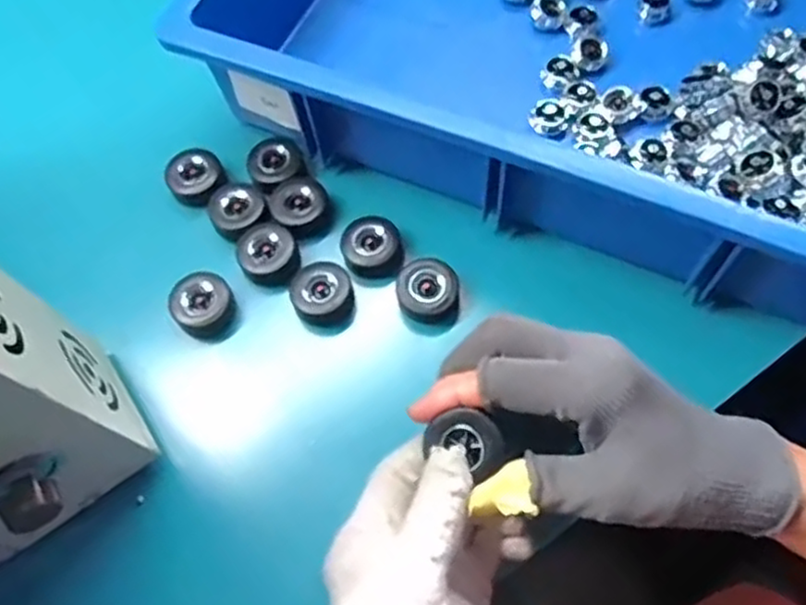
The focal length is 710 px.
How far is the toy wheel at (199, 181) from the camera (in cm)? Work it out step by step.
Opposite edges: (214, 154), (175, 197)
Actual size ≈ 3.9 cm
Size in the image = √((214 − 175)² + (197 − 154)²) = 58 px
Depth = focal length × actual size / size in the image = 710 × 3.9 / 58 = 47.7 cm
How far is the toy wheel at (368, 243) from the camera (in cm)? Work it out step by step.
Opposite edges: (340, 247), (402, 247)
Actual size ≈ 4.0 cm
Size in the image = 402 − 340 = 62 px
Depth = focal length × actual size / size in the image = 710 × 4.0 / 62 = 45.8 cm
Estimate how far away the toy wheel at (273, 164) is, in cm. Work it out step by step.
Opposite edges: (248, 173), (299, 149)
Actual size ≈ 3.8 cm
Size in the image = √((299 − 248)² + (173 − 149)²) = 56 px
Depth = focal length × actual size / size in the image = 710 × 3.8 / 56 = 48.2 cm
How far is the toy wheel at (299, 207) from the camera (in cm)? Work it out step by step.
Opposite edges: (281, 184), (321, 228)
Actual size ≈ 4.0 cm
Size in the image = √((321 − 281)² + (228 − 184)²) = 59 px
Depth = focal length × actual size / size in the image = 710 × 4.0 / 59 = 48.1 cm
